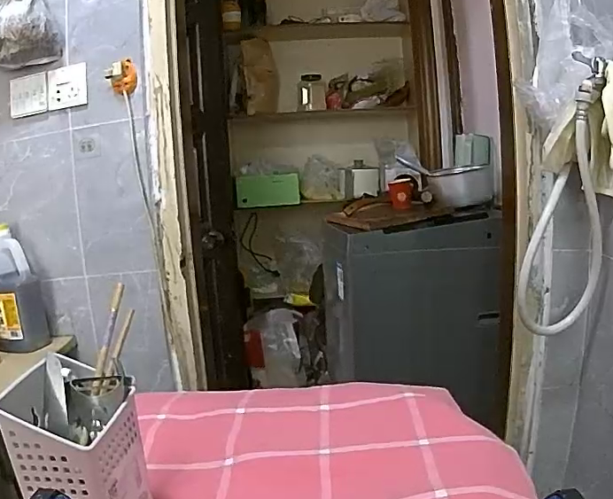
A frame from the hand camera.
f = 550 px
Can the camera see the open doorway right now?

Yep.

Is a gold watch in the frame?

Nope.

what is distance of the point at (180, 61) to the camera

Roughly 3.5 feet.

